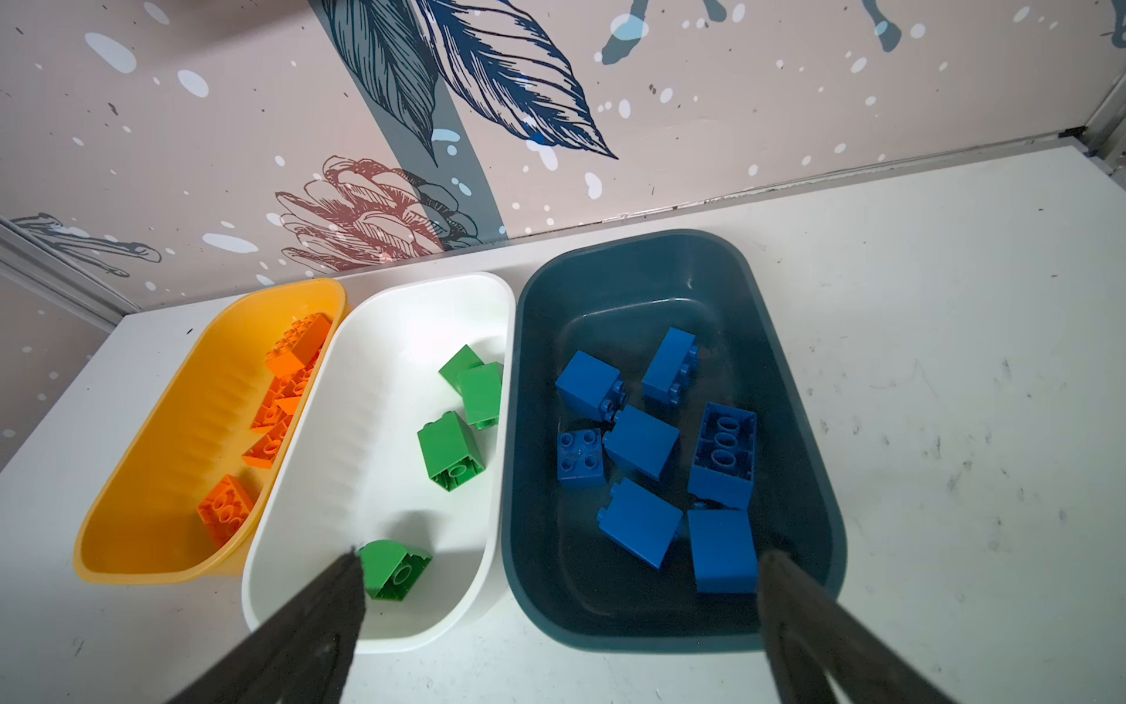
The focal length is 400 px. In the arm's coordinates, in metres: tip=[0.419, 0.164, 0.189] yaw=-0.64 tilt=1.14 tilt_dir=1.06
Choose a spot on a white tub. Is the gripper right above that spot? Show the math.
White tub: at (358, 492)
Where the gripper would land: (637, 625)
Error right in the picture ≈ -0.211 m
Error up in the picture ≈ 0.089 m
Picture right, in the arm's axes = (cos(yaw), sin(yaw)) = (cos(-0.64), sin(-0.64)) = (0.802, -0.597)
Picture up, in the arm's axes = (-sin(yaw), cos(yaw)) = (0.597, 0.802)
Move = error right · picture right + error up · picture up = -0.211 · (0.802, -0.597) + 0.089 · (0.597, 0.802) = (-0.116, 0.197) m
New position = tip + move = (0.419, 0.164) + (-0.116, 0.197) = (0.303, 0.361) m
Distance to move = √((-0.116)² + 0.197²) = 0.229 m
Lined up (within 0.02 m)? 0.229 ≥ 0.02, so no
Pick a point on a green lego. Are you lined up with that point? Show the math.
Green lego: at (451, 456)
Where the gripper would land: (637, 625)
Error right in the picture ≈ -0.114 m
Error up in the picture ≈ 0.095 m
Picture right, in the arm's axes = (cos(yaw), sin(yaw)) = (cos(-0.64), sin(-0.64)) = (0.802, -0.597)
Picture up, in the arm's axes = (-sin(yaw), cos(yaw)) = (0.597, 0.802)
Move = error right · picture right + error up · picture up = -0.114 · (0.802, -0.597) + 0.095 · (0.597, 0.802) = (-0.035, 0.144) m
New position = tip + move = (0.419, 0.164) + (-0.035, 0.144) = (0.384, 0.308) m
Distance to move = √((-0.035)² + 0.144²) = 0.148 m
Lined up (within 0.02 m)? 0.148 ≥ 0.02, so no
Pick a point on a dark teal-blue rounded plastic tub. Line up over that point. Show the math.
Dark teal-blue rounded plastic tub: at (604, 299)
Where the gripper would land: (637, 625)
Error right in the picture ≈ 0.002 m
Error up in the picture ≈ 0.218 m
Picture right, in the arm's axes = (cos(yaw), sin(yaw)) = (cos(-0.64), sin(-0.64)) = (0.802, -0.597)
Picture up, in the arm's axes = (-sin(yaw), cos(yaw)) = (0.597, 0.802)
Move = error right · picture right + error up · picture up = 0.002 · (0.802, -0.597) + 0.218 · (0.597, 0.802) = (0.132, 0.174) m
New position = tip + move = (0.419, 0.164) + (0.132, 0.174) = (0.551, 0.338) m
Distance to move = √(0.132² + 0.174²) = 0.218 m
Already lined up (within 0.02 m)? 0.218 ≥ 0.02, so no
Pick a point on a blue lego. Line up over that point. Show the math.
Blue lego: at (639, 519)
Where the gripper would land: (637, 625)
Error right in the picture ≈ 0.011 m
Error up in the picture ≈ 0.046 m
Picture right, in the arm's axes = (cos(yaw), sin(yaw)) = (cos(-0.64), sin(-0.64)) = (0.802, -0.597)
Picture up, in the arm's axes = (-sin(yaw), cos(yaw)) = (0.597, 0.802)
Move = error right · picture right + error up · picture up = 0.011 · (0.802, -0.597) + 0.046 · (0.597, 0.802) = (0.036, 0.030) m
New position = tip + move = (0.419, 0.164) + (0.036, 0.030) = (0.455, 0.194) m
Distance to move = √(0.036² + 0.030²) = 0.047 m
Already lined up (within 0.02 m)? 0.047 ≥ 0.02, so no
